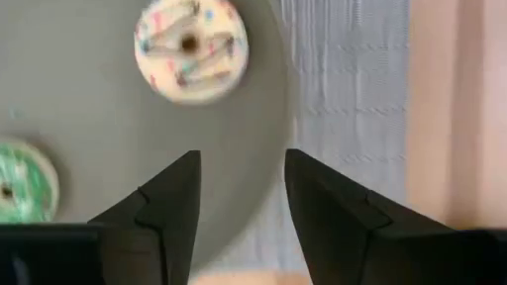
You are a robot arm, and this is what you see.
Prompt: Reading the image from its top edge downward, does the white-iced sprinkled donut at pixel <190, 36> come after the tiny green donut at pixel <3, 184>?
A: no B: yes
Response: A

Prompt: If this picture were rotated 90 degrees counterclockwise, which of the tiny green donut at pixel <3, 184> or the white-iced sprinkled donut at pixel <190, 36> would be further left?
A: the white-iced sprinkled donut B: the tiny green donut
Response: A

Prompt: Is the gripper's left side, from the camera's view, the side facing the tiny green donut at pixel <3, 184>?
A: yes B: no
Response: A

Prompt: If the tiny green donut at pixel <3, 184> were in the middle of the frame, which direction, left or right, would the camera turn to put the white-iced sprinkled donut at pixel <190, 36> there instead?
A: left B: right
Response: B

